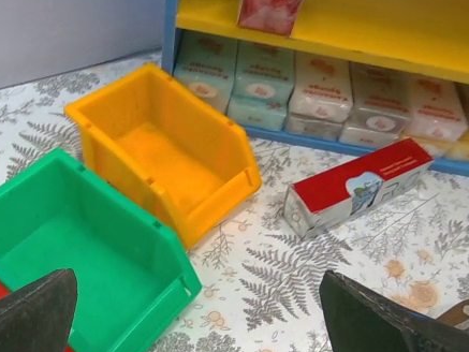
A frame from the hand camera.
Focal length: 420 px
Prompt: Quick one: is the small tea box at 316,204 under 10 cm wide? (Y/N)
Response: Y.

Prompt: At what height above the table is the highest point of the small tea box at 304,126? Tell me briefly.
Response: Its top is 4.1 cm up.

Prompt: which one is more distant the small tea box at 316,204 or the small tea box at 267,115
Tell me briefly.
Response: It would be the small tea box at 267,115.

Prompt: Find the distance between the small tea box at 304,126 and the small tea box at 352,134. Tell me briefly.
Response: Roughly 6.2 cm in a straight line.

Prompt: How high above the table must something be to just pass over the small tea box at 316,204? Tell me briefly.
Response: It reaches 4.9 cm.

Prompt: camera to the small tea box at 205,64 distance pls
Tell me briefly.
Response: I'd say 49.1 cm.

